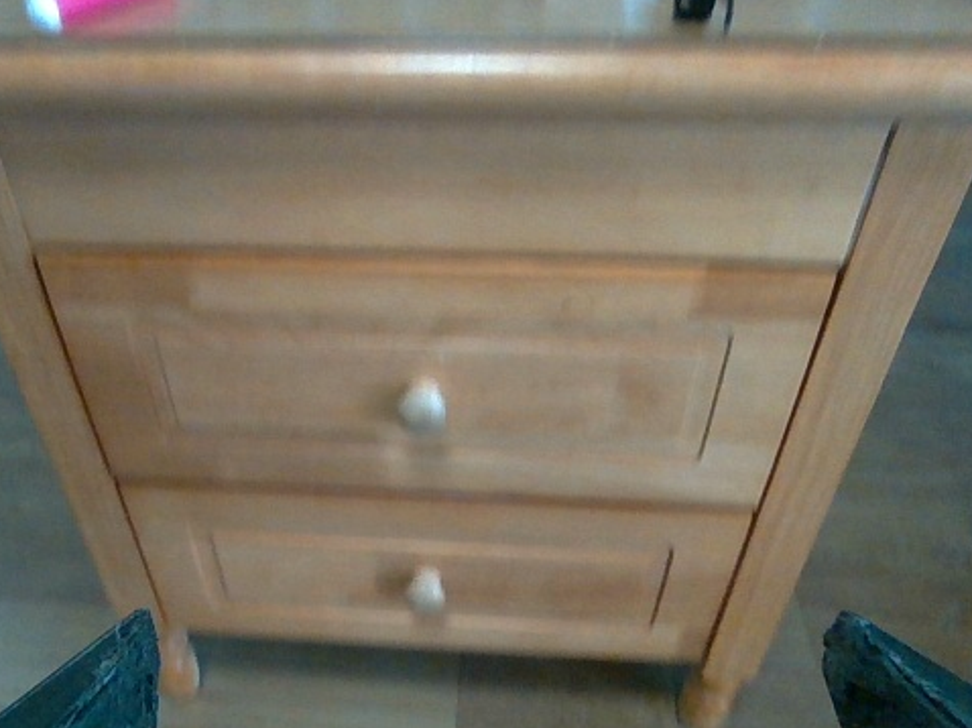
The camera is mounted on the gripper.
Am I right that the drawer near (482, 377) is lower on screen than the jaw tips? No.
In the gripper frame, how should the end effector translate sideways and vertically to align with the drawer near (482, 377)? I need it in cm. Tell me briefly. You'd move 2.7 centimeters right and 10.1 centimeters down.
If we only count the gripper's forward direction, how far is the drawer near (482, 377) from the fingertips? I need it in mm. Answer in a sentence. Depth-wise, along the approach, the drawer near (482, 377) lies in front of the fingers by 291 millimeters.
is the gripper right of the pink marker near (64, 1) Yes.
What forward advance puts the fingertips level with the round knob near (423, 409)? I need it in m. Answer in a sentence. The along-axis distance from the fingertips to the round knob near (423, 409) works out to 0.288 meters.
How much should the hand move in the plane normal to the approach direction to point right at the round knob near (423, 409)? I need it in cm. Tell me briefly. Go 0.2 centimeters left and 11.8 centimeters down.
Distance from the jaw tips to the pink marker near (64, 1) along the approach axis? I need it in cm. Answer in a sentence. The axial distance from the jaws to the pink marker near (64, 1) is 30.3 centimeters.
